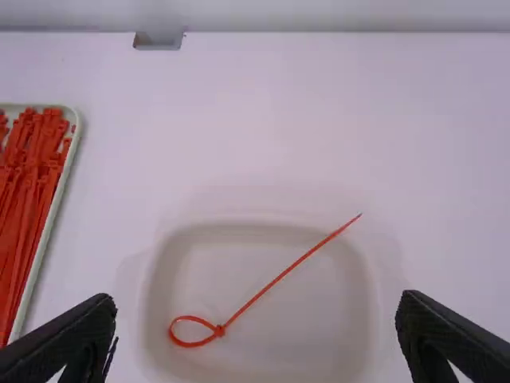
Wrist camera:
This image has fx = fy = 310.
(1) How far the fingers are from the small grey bracket seen at (159, 40)? Round it.
Solution: 42 centimetres
